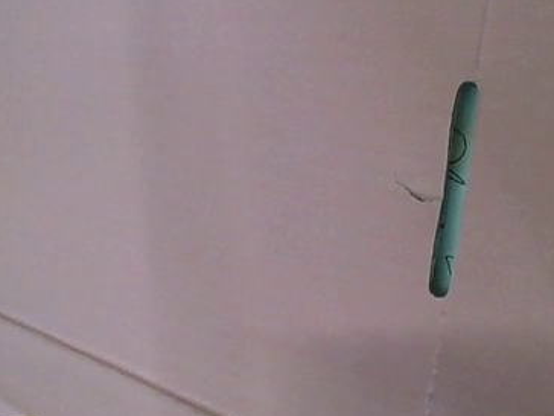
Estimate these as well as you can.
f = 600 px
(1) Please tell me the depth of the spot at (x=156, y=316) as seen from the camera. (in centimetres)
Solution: 16.5
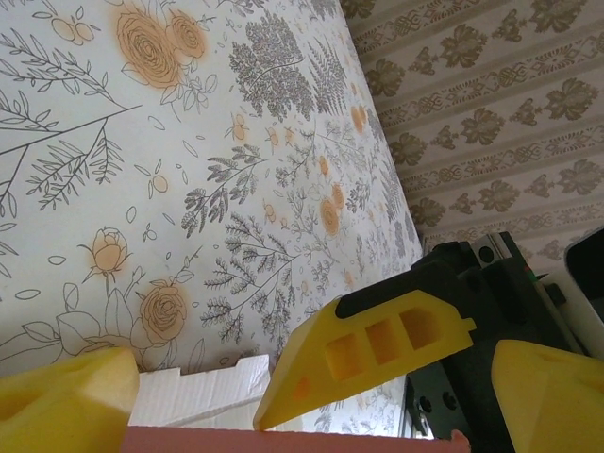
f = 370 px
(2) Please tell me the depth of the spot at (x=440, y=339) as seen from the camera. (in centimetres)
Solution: 10.3
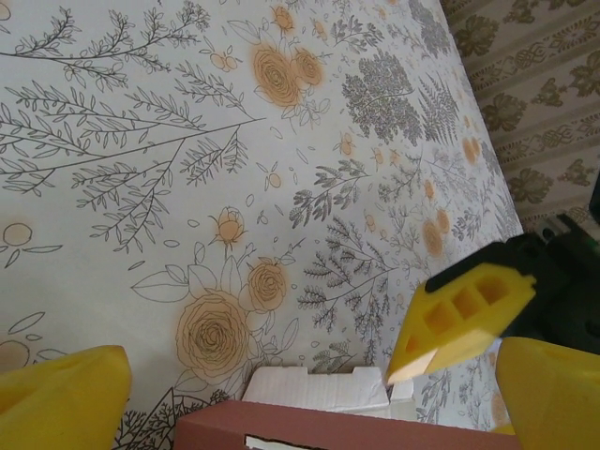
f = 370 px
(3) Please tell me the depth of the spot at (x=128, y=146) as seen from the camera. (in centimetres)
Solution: 16.4
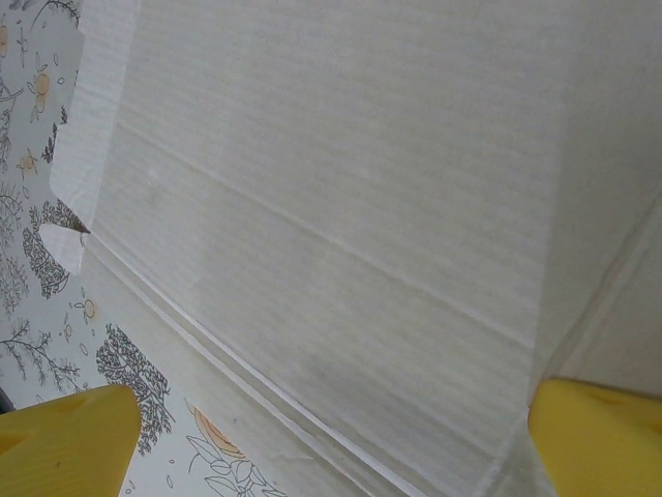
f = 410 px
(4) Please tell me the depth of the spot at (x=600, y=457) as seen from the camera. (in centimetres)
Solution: 7.4
